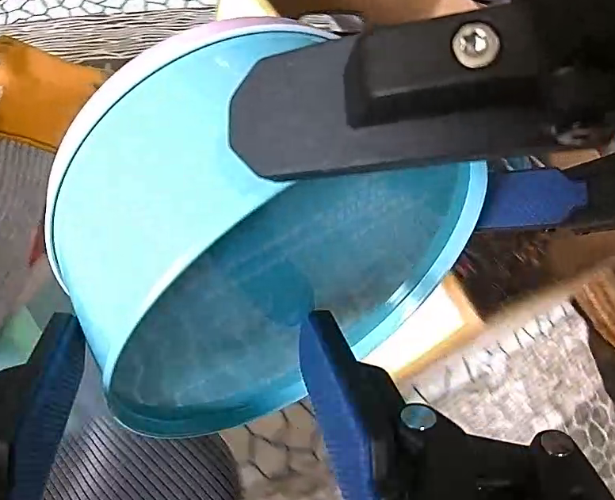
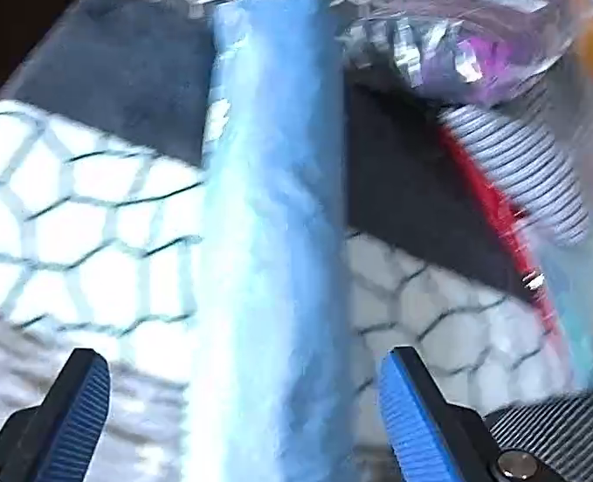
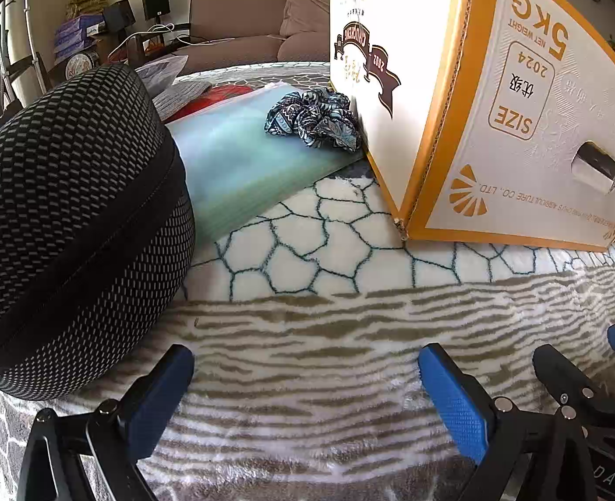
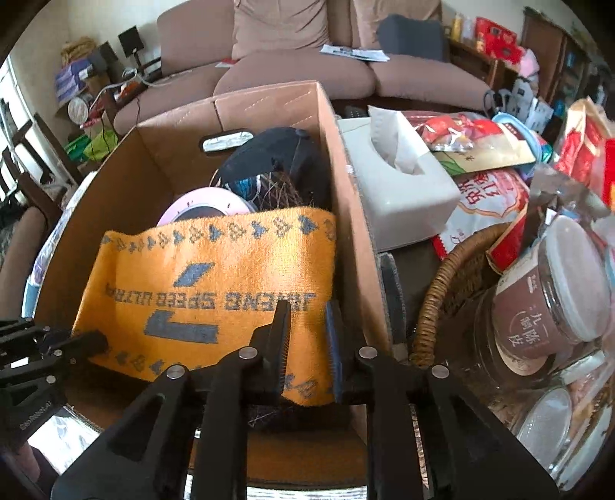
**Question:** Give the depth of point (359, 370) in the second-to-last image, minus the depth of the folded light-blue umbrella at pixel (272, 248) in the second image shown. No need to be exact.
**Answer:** -6 centimeters

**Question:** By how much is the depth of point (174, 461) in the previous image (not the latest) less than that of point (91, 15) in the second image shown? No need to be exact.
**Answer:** 17 centimeters

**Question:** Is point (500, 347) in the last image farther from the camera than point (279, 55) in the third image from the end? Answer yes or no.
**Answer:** no

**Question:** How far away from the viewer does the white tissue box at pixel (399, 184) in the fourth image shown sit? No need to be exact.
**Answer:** about 22 centimeters

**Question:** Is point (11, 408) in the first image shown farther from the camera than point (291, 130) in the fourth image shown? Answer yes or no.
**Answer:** no

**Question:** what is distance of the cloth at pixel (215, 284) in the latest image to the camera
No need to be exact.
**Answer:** about 15 centimeters

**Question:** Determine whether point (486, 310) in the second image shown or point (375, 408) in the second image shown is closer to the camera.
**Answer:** point (375, 408) in the second image shown

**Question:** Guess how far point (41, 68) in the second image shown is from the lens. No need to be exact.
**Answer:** about 23 centimeters

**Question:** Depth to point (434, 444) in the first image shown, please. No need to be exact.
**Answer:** about 8 centimeters

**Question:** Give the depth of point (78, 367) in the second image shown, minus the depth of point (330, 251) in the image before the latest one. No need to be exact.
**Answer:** -7 centimeters

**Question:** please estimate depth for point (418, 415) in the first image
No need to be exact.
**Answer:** about 8 centimeters

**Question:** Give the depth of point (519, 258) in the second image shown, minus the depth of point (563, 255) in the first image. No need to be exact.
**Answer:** -13 centimeters

